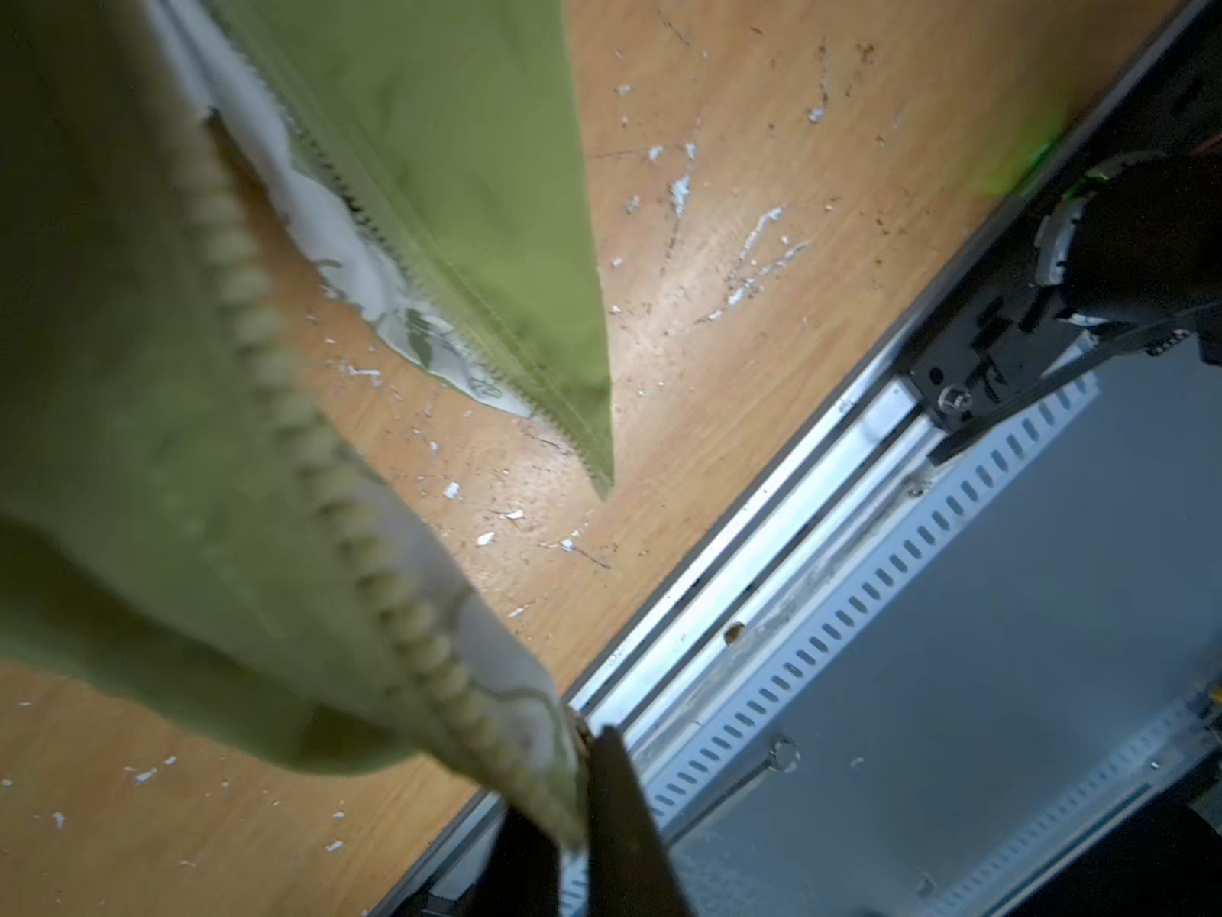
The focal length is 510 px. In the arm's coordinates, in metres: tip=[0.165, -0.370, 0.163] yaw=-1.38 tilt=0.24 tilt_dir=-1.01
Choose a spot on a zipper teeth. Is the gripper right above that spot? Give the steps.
Zipper teeth: pixel (302, 135)
Going straight down, the gripper lands at: (491, 455)
Offset right in the picture ≈ -0.056 m
Offset up in the picture ≈ 0.115 m
Picture right, in the arm's axes = (cos(yaw), sin(yaw)) = (cos(-1.38), sin(-1.38)) = (0.190, -0.982)
Picture up, in the arm's axes = (-sin(yaw), cos(yaw)) = (0.982, 0.190)
Move = offset right * picture right + offset up * picture up = -0.056 * (0.190, -0.982) + 0.115 * (0.982, 0.190) = (0.102, 0.077) m
Goal = tip + move = (0.165, -0.370) + (0.102, 0.077) = (0.267, -0.293) m
Length of the move = sqrt(0.102^2 + 0.077^2) = 0.128 m
Lined up (within 0.02 m)? 0.128 >= 0.02, so no
